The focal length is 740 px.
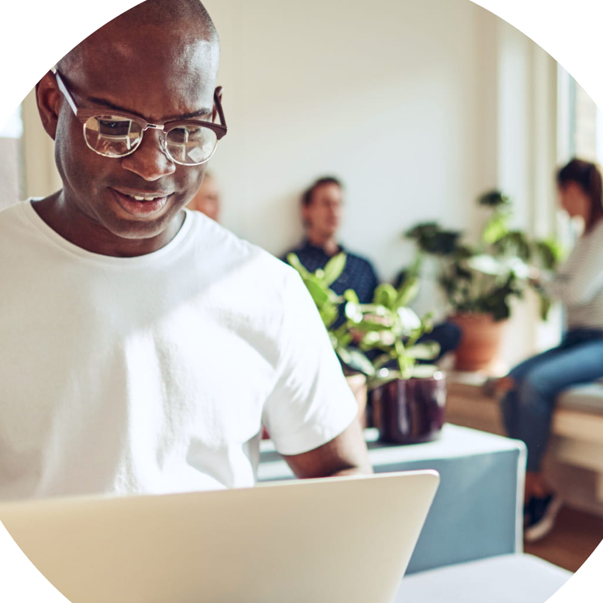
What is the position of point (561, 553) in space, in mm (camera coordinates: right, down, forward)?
(351, 341, 989)

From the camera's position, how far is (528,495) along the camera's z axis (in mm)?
1005

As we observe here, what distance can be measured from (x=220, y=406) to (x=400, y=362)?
28 centimetres

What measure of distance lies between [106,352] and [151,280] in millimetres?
62

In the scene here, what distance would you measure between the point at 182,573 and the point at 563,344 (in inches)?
75.3

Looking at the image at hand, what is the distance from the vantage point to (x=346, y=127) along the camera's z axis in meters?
0.85

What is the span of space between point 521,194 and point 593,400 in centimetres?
84

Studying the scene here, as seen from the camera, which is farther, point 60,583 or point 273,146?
point 273,146

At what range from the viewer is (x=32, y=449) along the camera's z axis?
515 mm

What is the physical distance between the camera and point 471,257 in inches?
46.8

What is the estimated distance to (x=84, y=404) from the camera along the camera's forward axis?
20.4 inches

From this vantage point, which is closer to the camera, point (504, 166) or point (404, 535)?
point (404, 535)

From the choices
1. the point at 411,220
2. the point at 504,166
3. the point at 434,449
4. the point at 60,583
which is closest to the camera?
the point at 60,583

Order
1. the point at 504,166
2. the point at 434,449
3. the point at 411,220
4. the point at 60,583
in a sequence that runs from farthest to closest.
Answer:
the point at 504,166, the point at 411,220, the point at 434,449, the point at 60,583

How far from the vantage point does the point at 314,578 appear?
47cm

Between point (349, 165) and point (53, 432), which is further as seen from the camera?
point (349, 165)

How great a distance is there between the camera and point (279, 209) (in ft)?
2.32

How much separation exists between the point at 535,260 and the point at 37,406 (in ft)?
4.85

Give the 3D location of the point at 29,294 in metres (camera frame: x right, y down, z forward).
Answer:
(-0.19, -0.01, 0.52)

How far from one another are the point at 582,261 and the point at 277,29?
1518 mm

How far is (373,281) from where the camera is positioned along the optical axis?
0.82 metres

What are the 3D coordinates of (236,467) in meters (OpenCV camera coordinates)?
(-0.05, 0.13, 0.57)

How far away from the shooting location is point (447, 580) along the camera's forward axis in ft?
2.36
